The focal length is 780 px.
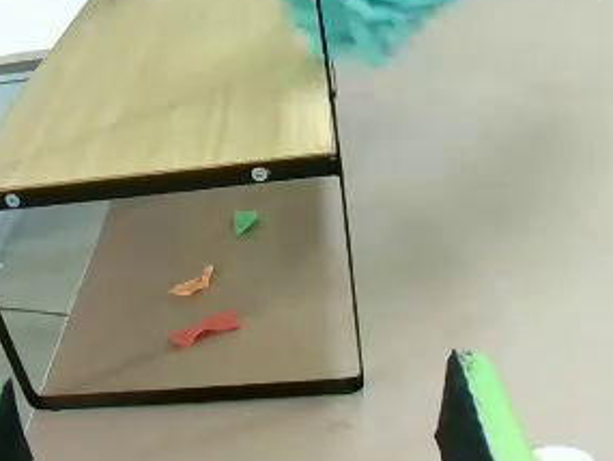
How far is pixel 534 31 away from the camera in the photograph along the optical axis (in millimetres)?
865

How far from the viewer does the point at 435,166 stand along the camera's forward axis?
0.652m

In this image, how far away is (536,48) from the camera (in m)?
0.824

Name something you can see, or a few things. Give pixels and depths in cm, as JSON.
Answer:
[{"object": "shelf", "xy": [125, 54], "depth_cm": 50.1}]

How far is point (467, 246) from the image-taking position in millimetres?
558

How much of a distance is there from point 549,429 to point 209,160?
23.9cm

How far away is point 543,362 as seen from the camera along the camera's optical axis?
1.506 feet

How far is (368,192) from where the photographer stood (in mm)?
630

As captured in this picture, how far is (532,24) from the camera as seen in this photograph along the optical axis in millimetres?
881

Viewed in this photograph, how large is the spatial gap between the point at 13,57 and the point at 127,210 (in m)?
0.533

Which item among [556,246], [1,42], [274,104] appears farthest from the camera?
[1,42]

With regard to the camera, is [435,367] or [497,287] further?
[497,287]

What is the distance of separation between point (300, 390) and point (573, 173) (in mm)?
308

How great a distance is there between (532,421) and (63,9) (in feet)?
3.380

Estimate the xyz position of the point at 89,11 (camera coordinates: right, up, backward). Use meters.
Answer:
(-0.171, 0.174, -0.587)

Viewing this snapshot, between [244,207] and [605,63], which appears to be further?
[605,63]

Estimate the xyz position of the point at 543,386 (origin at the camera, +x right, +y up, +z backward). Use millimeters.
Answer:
(141, -92, -443)

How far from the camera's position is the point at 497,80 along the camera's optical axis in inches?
30.29
